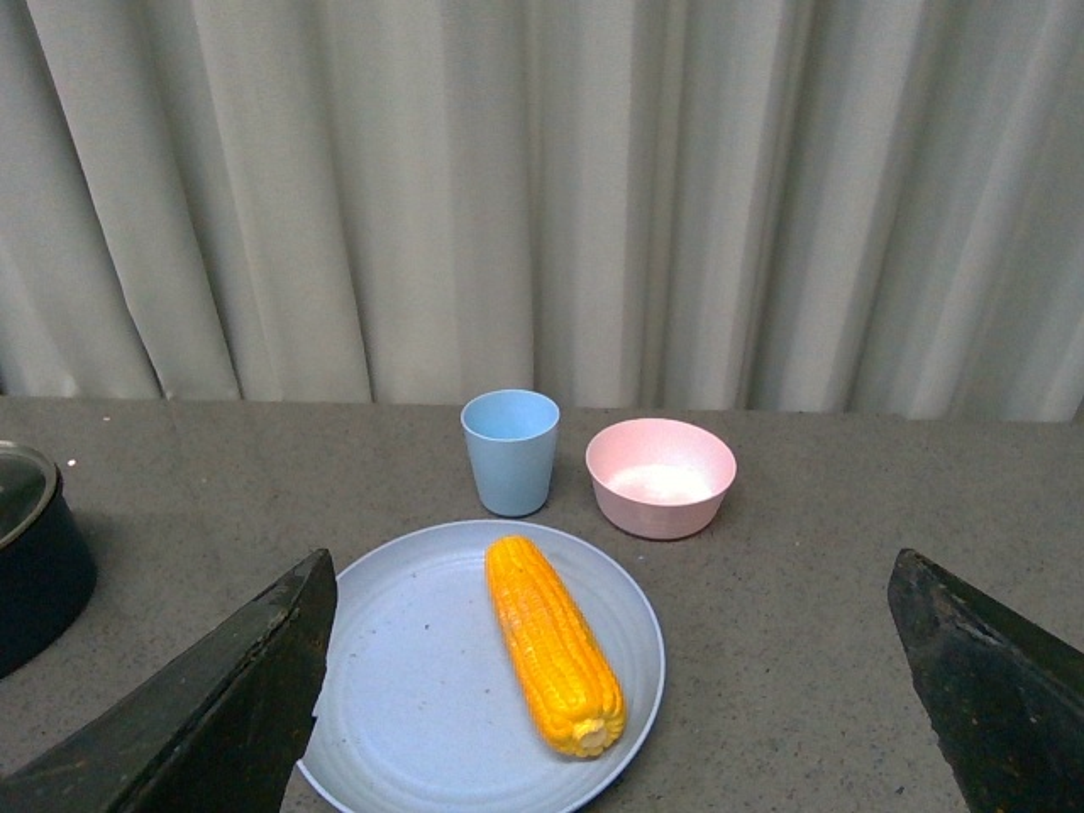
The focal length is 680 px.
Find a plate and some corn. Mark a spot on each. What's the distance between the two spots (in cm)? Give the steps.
Plate: at (424, 724), depth ≈ 38.5 cm
Corn: at (569, 685), depth ≈ 35.7 cm
Gap in the image plane ≈ 8.9 cm
Depth gap = 38.5 − 35.7 = 2.8 cm
Distance = √(gap in the image plane² + depth gap²) = √(8.9² + 2.8²) = 9.3 cm
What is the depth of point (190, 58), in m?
0.543
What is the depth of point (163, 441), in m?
0.656
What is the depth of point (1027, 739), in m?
0.074
